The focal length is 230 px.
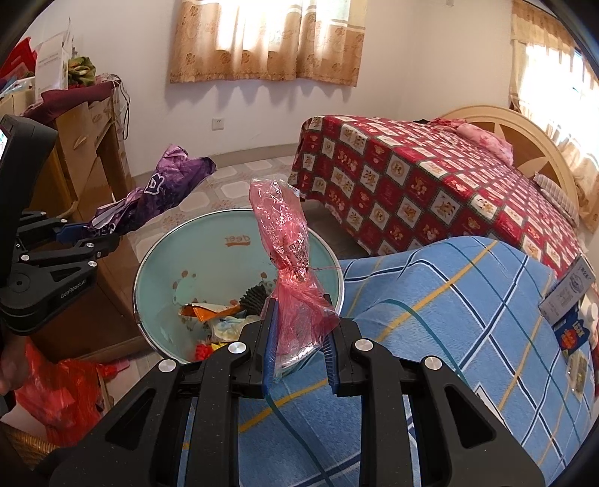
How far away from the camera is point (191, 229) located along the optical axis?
279mm

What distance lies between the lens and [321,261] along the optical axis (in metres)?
0.268

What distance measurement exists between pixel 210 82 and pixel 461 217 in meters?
1.564

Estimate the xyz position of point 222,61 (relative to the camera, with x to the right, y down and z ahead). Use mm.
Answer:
(-468, -1160, 1063)

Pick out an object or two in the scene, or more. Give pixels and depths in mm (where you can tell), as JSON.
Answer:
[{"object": "red patterned cover", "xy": [412, 176], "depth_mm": 629}, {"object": "red see-through plastic bag", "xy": [288, 254]}]

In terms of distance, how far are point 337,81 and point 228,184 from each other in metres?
1.282

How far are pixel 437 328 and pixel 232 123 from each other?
1.719 m

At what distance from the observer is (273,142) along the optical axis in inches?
70.01

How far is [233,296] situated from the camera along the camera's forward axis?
391 millimetres

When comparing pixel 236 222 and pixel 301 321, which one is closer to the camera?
pixel 301 321

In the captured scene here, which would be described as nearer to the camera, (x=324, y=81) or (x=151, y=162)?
(x=151, y=162)

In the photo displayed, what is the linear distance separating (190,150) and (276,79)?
791 millimetres

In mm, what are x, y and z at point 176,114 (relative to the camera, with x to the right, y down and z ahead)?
(-787, -859, 1188)

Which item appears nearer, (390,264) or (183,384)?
(183,384)

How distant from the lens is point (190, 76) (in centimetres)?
100.4

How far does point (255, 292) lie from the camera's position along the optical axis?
37.9 centimetres

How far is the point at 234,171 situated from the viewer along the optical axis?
1625 millimetres

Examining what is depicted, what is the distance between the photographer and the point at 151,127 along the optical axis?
1.144m
